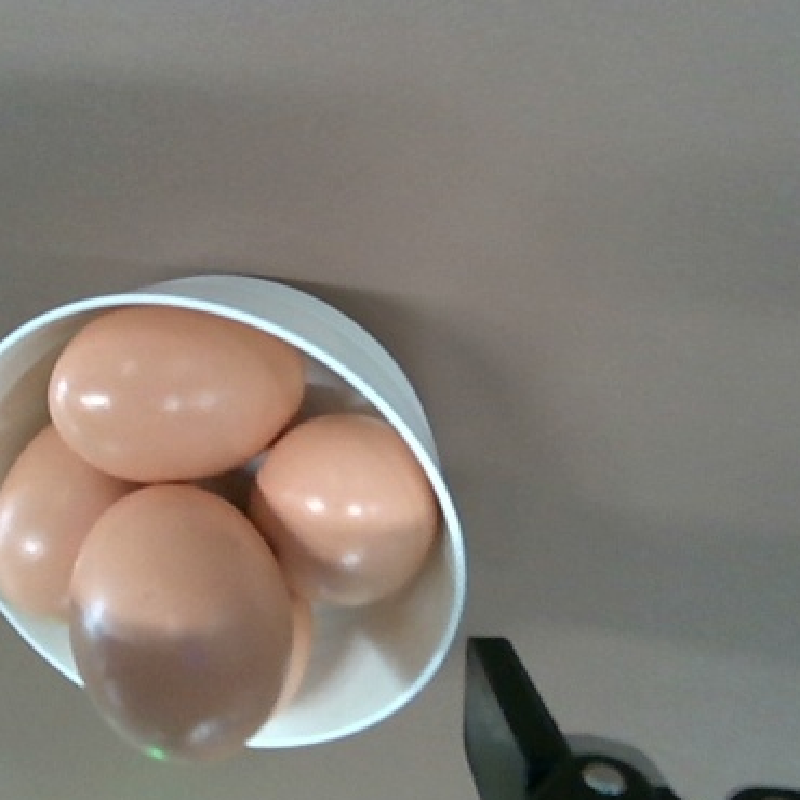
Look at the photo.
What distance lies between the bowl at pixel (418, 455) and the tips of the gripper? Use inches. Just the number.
2.1
